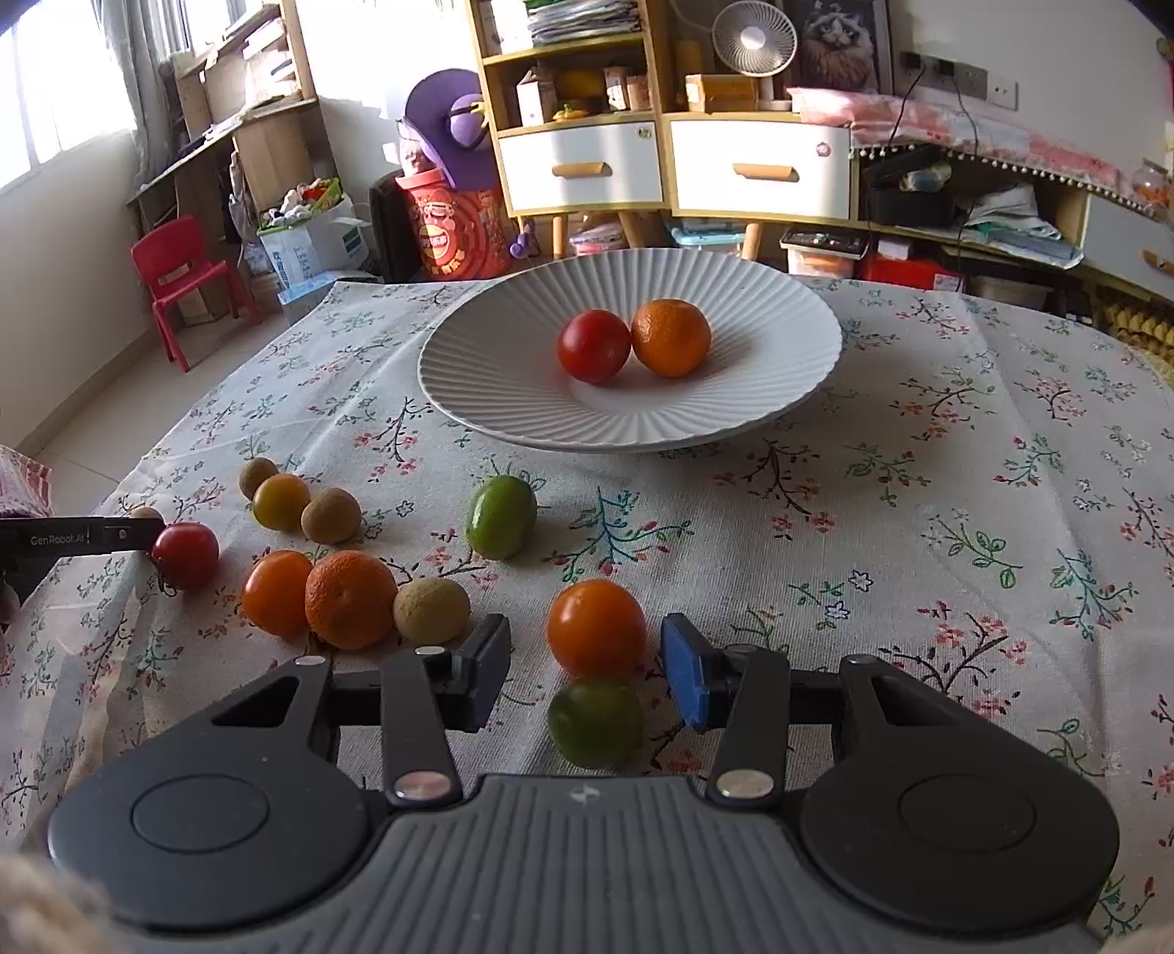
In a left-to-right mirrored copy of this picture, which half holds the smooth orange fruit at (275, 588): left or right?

Right

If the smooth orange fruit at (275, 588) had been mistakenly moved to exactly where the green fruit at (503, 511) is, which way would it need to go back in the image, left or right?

Left

